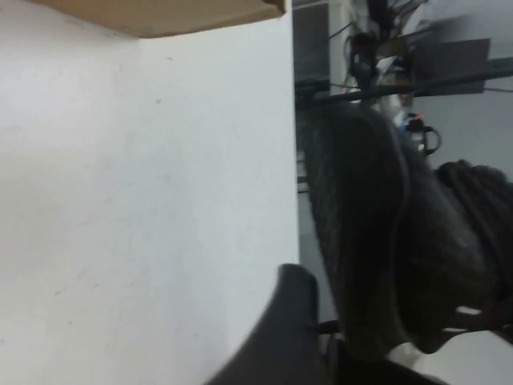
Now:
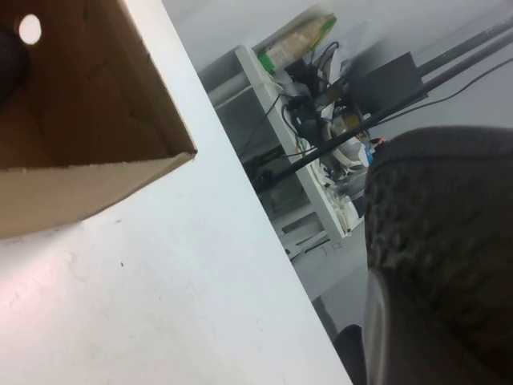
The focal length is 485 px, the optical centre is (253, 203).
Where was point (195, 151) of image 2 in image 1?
[283, 12]
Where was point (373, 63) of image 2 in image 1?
[451, 35]
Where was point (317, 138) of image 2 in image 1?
[365, 83]
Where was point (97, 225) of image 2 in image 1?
[151, 52]
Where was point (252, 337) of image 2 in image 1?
[244, 229]
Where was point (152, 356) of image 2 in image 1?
[157, 198]
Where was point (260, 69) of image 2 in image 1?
out of view
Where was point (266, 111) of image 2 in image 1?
[330, 35]
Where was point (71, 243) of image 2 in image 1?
[123, 55]
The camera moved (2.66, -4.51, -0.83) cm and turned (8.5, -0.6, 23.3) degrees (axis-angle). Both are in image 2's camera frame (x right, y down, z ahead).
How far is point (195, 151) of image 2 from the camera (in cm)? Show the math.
In image 1: (283, 12)
Lens distortion: small
With the camera's turn undone = (283, 12) rotated by (-8.5, 0.6, -23.3) degrees = (226, 92)
Parallax in y = 92 − 151 = -59 px
Pixels from centre = 92 − 203 = -111 px
Depth = (focal length × move down − pixels from centre × move ahead) / parallax = (485 × (-4.51) − (-111) × (-0.83)) / (-59) = (-2187.35 − 92.13) / (-59) = -2279.48 / (-59) = 38.6 cm
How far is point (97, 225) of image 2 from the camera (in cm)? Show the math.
In image 1: (151, 52)
Lens distortion: small
With the camera's turn undone = (151, 52) rotated by (-8.5, 0.6, -23.3) degrees = (123, 176)
Parallax in y = 176 − 225 = -49 px
Pixels from centre = 176 − 203 = -27 px
Depth = (focal length × move down − pixels from centre × move ahead) / parallax = (485 × (-4.51) − (-27) × (-0.83)) / (-49) = (-2187.35 − 22.41) / (-49) = -2209.76 / (-49) = 45.1 cm
